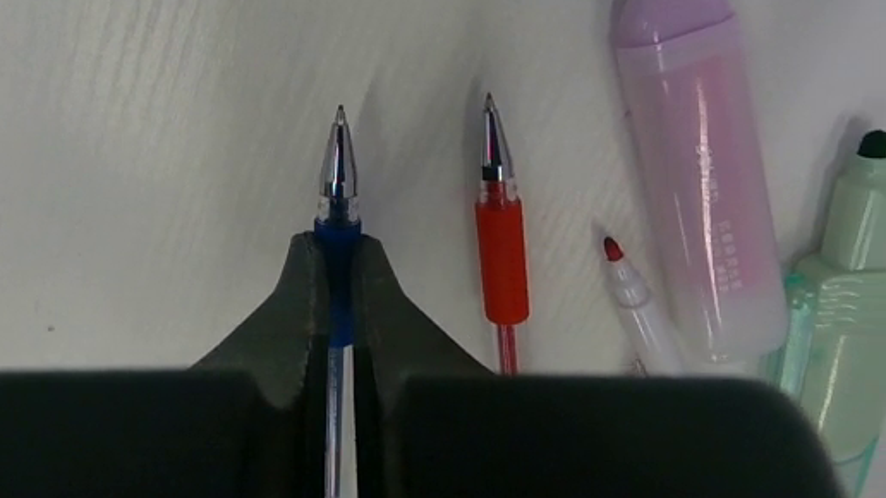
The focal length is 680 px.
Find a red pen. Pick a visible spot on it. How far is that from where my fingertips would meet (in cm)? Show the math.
Where the fingertips would meet: at (342, 254), depth ≈ 14.9 cm
Red pen: at (498, 246), depth ≈ 15.1 cm
Ahead = object depth - fingertip depth = 15.1 - 14.9 = 0.2 cm
Right of the fingertips ≈ 3.5 cm
Down from the fingertips ≈ -0.2 cm
Total distance = √(ahead² + right² + down²) = √(0.2² + 3.5² + (-0.2)²) = 3.5 cm
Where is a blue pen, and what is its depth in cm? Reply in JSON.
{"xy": [339, 179], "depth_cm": 15.1}
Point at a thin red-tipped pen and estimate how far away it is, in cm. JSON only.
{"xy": [634, 297], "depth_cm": 15.7}
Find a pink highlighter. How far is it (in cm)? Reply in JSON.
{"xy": [687, 179], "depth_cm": 14.1}
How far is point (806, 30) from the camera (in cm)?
13.9
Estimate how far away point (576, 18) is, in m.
0.141
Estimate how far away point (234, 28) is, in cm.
14.5
